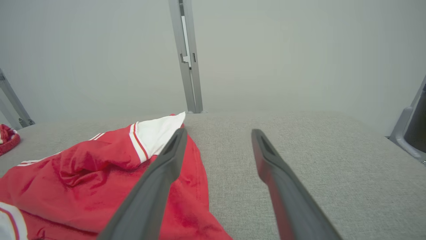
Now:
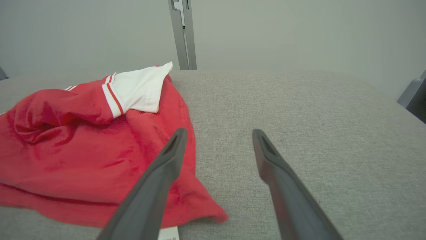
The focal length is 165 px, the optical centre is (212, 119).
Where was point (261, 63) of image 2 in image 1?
[260, 102]
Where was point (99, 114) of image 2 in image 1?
[129, 161]
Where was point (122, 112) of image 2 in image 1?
[147, 158]
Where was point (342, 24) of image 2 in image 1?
[328, 66]
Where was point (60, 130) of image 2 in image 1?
[96, 175]
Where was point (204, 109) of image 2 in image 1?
[213, 152]
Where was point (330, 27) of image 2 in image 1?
[318, 70]
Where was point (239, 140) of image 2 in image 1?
[244, 179]
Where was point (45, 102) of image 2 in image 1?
[87, 152]
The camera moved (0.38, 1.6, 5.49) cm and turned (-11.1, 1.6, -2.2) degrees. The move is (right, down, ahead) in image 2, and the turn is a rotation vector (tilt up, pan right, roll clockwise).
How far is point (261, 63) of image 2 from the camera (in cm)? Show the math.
Match in image 1: (260, 102)
Lens distortion: small
Without the rotation = (260, 102) rotated by (11.1, -1.6, 2.2) degrees = (258, 71)
Disparity in y = 71 - 63 = 8 px, too small to triangulate
Depth ≈ 67.3 cm
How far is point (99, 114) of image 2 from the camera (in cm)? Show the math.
Match in image 1: (129, 161)
Lens distortion: small
Without the rotation = (129, 161) rotated by (11.1, -1.6, 2.2) degrees = (125, 125)
Disparity in x = 125 - 99 = 26 px
Pixels from centre = 125 - 212 = -87 px
Depth = (focal length * move right - pixels from centre * move ahead) / disparity = (165 * 0.38 - (-87) * 5.49) / 26 = (62.7 - (-477.63)) / 26 = 540.33 / 26 = 20.8 cm
